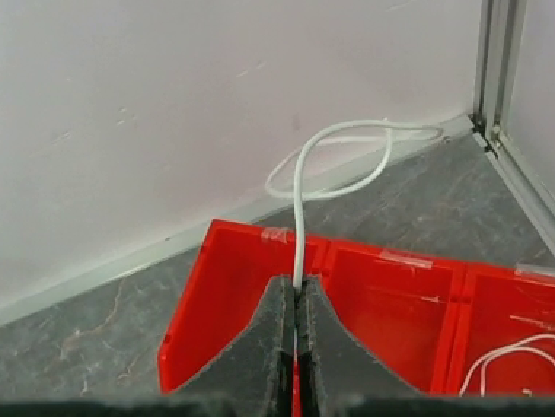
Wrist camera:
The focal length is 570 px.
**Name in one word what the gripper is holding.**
Cord

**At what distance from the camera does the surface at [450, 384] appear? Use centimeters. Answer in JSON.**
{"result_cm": 42.4}

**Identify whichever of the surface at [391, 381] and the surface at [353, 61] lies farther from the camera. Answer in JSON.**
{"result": "surface at [353, 61]"}

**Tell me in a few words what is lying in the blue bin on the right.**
The bin is red; a white cord.

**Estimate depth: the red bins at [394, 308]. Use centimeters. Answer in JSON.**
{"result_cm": 54.4}

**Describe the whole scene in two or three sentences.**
A dark gripper holds a looped white cord above a row of open red plastic bins. Another white cord lies in the bin on the right. The bins sit on a grey marbled surface beside a pale wall, with a metal-framed corner at the upper right.

